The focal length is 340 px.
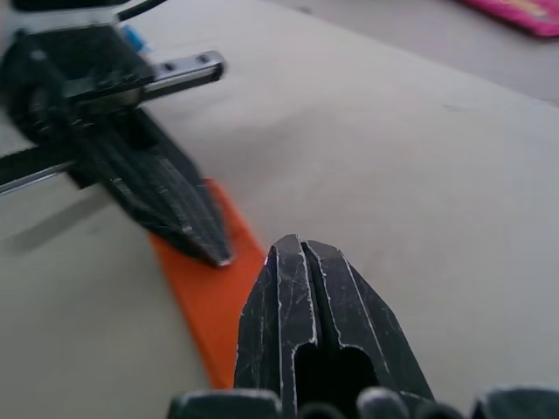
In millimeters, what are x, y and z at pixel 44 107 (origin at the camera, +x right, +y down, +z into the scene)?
(-89, -37, 127)

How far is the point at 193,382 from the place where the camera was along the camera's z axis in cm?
11.9

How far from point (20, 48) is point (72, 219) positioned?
86 millimetres

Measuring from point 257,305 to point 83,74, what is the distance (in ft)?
0.388

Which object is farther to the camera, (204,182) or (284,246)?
(204,182)

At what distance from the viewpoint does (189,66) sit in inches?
6.64

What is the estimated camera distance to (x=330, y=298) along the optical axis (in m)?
0.067

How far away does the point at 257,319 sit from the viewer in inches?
2.55

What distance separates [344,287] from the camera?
70 mm

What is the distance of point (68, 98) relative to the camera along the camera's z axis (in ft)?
0.404

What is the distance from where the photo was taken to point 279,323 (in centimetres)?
6.2

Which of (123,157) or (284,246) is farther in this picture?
(123,157)

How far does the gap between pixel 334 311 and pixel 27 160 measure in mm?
138

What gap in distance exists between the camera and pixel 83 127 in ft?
0.434

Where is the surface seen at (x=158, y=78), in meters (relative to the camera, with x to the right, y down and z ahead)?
(-0.055, -0.058, 0.154)

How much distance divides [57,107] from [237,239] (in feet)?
0.281

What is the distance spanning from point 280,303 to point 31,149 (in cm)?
12.9

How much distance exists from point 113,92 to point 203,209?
0.060m

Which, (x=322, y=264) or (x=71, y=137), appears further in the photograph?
(x=71, y=137)

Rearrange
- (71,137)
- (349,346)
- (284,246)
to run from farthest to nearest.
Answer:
1. (71,137)
2. (284,246)
3. (349,346)

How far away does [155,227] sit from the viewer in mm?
128

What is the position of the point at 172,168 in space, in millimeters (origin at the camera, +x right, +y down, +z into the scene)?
(-44, -15, 139)

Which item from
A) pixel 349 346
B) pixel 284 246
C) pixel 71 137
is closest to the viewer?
pixel 349 346
